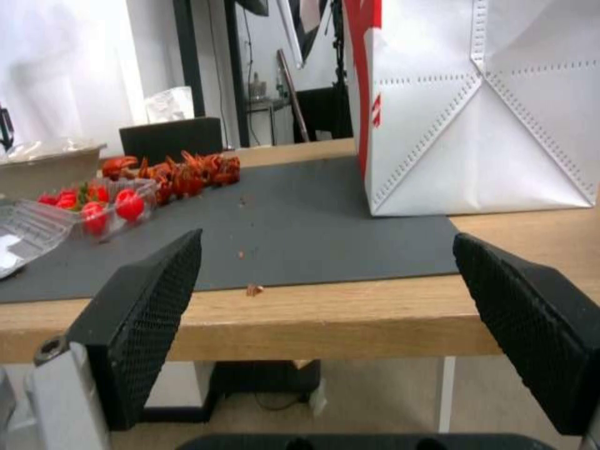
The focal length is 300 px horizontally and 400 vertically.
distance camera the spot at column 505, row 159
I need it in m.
0.262
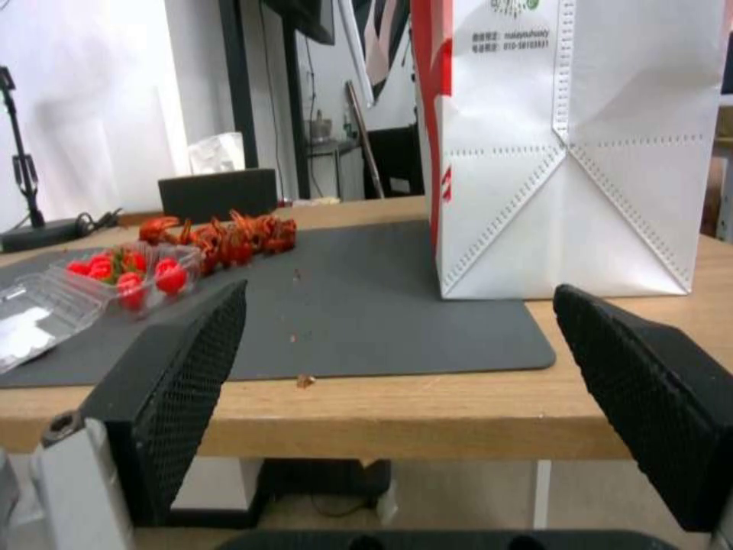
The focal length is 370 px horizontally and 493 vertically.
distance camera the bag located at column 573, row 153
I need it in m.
0.279
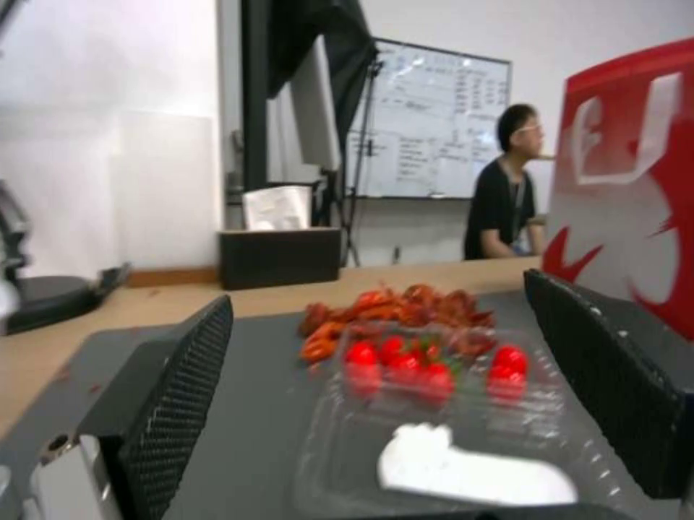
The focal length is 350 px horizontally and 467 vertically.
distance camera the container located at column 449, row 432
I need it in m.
0.256
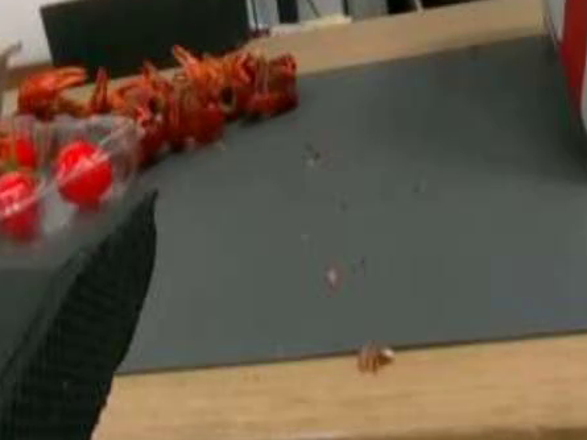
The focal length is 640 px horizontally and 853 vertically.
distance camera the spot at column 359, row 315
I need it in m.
0.230
